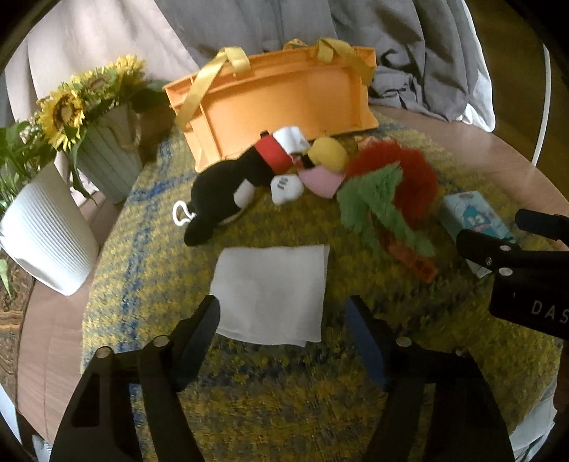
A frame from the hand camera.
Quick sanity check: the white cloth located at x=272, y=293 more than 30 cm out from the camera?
No.
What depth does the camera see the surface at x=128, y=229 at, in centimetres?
Approximately 23.9 cm.
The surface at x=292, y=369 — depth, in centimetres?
Approximately 11.1 cm.
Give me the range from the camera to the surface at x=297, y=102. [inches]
Approximately 9.7 in.
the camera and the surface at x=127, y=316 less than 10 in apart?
Yes.
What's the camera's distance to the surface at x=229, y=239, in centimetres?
Approximately 19.0 cm.
